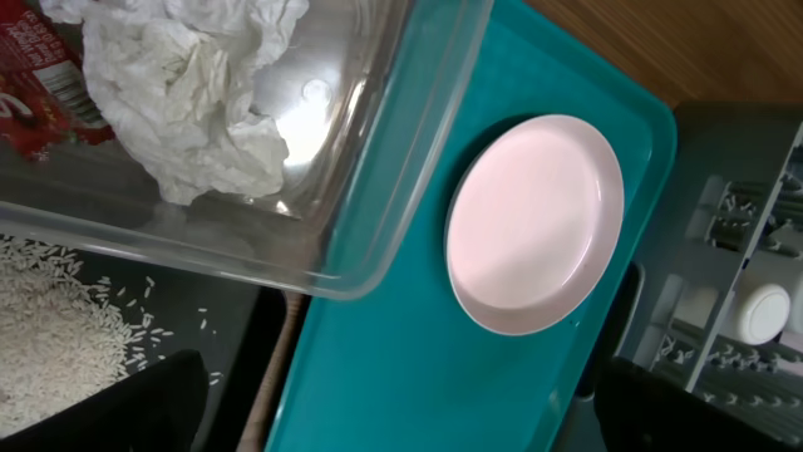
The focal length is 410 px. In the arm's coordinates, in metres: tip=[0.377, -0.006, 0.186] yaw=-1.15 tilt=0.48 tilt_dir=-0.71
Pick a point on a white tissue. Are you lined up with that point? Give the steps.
White tissue: pixel (177, 52)
Where the gripper would land: (274, 208)
Gap right in the picture ~ -0.043 m
Gap up in the picture ~ 0.084 m
Picture right, in the arm's axes = (cos(yaw), sin(yaw)) = (cos(-1.15), sin(-1.15)) = (0.408, -0.913)
Picture up, in the arm's axes = (-sin(yaw), cos(yaw)) = (0.913, 0.408)
Move = gap right * picture right + gap up * picture up = -0.043 * (0.408, -0.913) + 0.084 * (0.913, 0.408) = (0.059, 0.074) m
Goal = tip + move = (0.377, -0.006) + (0.059, 0.074) = (0.436, 0.068) m
Distance to move = sqrt(0.059**2 + 0.074**2) = 0.095 m
Lined up (within 0.02 m)? 0.095 >= 0.02, so no
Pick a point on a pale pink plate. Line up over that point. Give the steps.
Pale pink plate: pixel (533, 225)
Where the gripper would land: (274, 208)
Gap right in the picture ~ 0.215 m
Gap up in the picture ~ -0.032 m
Picture right, in the arm's axes = (cos(yaw), sin(yaw)) = (cos(-1.15), sin(-1.15)) = (0.408, -0.913)
Picture up, in the arm's axes = (-sin(yaw), cos(yaw)) = (0.913, 0.408)
Move = gap right * picture right + gap up * picture up = 0.215 * (0.408, -0.913) + (-0.032) * (0.913, 0.408) = (0.059, -0.209) m
Goal = tip + move = (0.377, -0.006) + (0.059, -0.209) = (0.436, -0.215) m
Distance to move = sqrt(0.059**2 + (-0.209)**2) = 0.217 m
Lined up already (within 0.02 m)? 0.217 >= 0.02, so no
